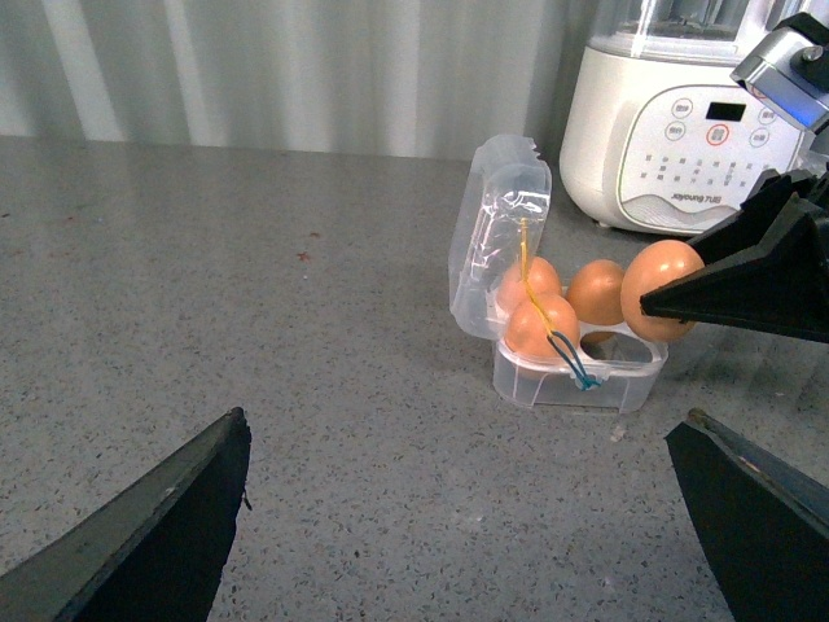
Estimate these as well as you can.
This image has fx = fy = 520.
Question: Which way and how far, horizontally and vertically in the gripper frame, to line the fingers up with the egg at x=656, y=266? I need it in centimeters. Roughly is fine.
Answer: The in-plane displacement from the gripper axis to the egg at x=656, y=266 amounts to 12 centimetres to the right and 4 centimetres down.

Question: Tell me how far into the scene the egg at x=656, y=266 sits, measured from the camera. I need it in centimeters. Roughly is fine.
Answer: The depth is 26 centimetres.

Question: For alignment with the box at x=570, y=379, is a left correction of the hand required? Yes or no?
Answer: no

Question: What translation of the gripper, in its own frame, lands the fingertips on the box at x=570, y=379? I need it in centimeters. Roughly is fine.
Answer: Move 8 centimetres to the right, 11 centimetres down and 16 centimetres forward.

